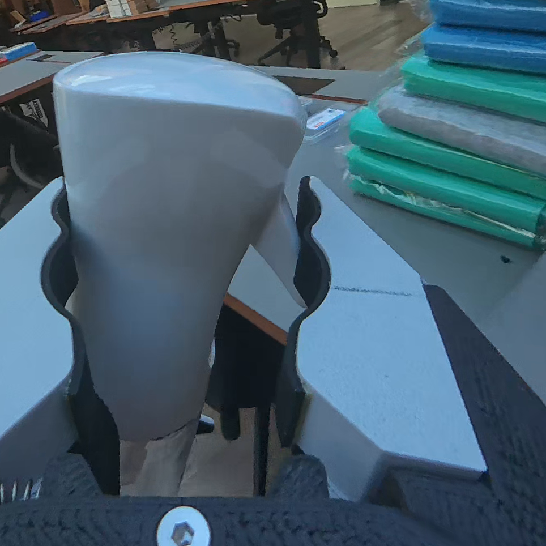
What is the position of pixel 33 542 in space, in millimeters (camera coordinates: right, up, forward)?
(-26, -29, 49)

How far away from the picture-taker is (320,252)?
104 mm

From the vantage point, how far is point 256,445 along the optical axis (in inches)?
44.87

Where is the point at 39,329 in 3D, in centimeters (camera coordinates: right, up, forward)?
(-4.1, -1.0, 7.6)

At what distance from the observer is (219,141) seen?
0.10 meters

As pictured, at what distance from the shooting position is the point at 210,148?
0.10m

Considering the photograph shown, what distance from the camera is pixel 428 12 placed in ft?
1.72

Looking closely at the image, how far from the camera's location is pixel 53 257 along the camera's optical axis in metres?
0.09

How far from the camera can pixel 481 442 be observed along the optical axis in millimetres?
73

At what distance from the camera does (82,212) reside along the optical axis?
105 millimetres

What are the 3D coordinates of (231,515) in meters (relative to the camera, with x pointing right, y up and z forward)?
(-0.005, -0.027, 0.055)

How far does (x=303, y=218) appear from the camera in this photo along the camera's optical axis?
129mm
